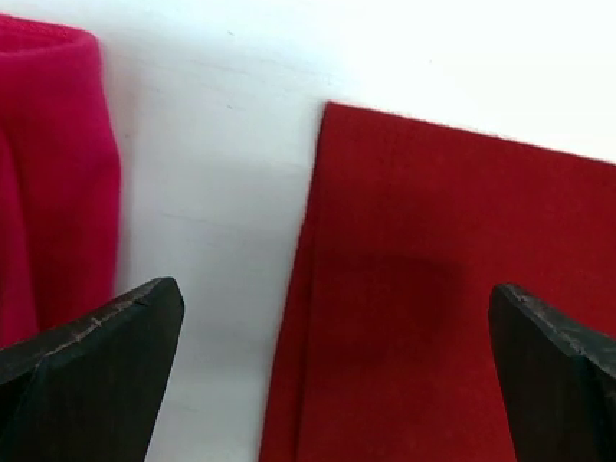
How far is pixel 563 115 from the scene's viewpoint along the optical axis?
0.533 feet

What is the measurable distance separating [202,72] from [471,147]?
0.262 ft

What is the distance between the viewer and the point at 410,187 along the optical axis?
0.164m

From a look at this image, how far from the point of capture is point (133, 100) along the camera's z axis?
6.34 inches

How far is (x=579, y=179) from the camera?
165 millimetres

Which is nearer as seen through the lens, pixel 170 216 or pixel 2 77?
pixel 2 77

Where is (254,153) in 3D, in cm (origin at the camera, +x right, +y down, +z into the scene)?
(-1.5, -2.2, 16.3)

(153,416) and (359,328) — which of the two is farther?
(359,328)

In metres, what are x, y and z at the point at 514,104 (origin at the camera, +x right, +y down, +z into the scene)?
(0.061, -0.037, 0.162)

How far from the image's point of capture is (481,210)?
6.51 inches

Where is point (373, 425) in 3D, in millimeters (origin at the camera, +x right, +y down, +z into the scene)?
(20, 60, 172)

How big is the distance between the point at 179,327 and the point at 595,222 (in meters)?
0.126

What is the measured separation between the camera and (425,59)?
0.526ft

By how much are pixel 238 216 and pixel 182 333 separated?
0.125 ft

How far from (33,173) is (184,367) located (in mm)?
68

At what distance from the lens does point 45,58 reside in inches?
5.36

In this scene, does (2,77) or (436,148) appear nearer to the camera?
(2,77)

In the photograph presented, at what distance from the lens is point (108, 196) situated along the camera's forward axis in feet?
0.510

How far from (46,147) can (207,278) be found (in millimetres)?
55

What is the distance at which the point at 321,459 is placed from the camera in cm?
17.3

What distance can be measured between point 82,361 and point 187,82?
8.7cm
